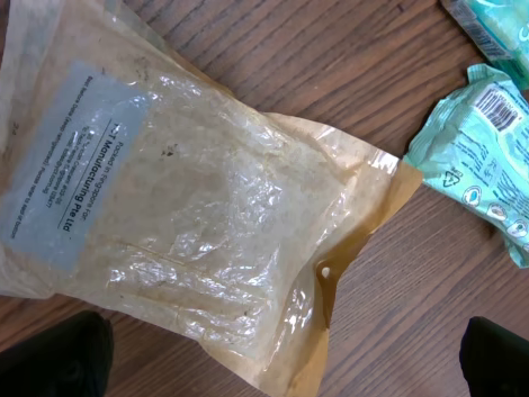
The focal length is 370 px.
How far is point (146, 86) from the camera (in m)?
0.146
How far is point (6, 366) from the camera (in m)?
0.065
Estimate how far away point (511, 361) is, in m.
0.075
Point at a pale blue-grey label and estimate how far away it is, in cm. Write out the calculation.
Location: (63, 178)
Edges: (27, 253), (111, 78)
Span in pixels = √((111 − 27)² + (253 − 78)²) = 194 px
Real span ≈ 7.7 cm
Depth = focal length × real span ÷ span in pixels = 370 × 7.7 ÷ 194 = 14.7 cm
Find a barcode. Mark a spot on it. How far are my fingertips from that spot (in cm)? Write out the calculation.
Where the fingertips would meet: at (280, 333), depth ≈ 9.5 cm
Barcode: at (499, 110), depth ≈ 20.2 cm
Forward = object depth − fingertip depth = 20.2 − 9.5 = 10.7 cm
Right of the fingertips ≈ 12.1 cm
Down from the fingertips ≈ -8.6 cm
Distance = √(forward² + right² + down²) = √(10.7² + 12.1² + (-8.6)²) = 18.3 cm
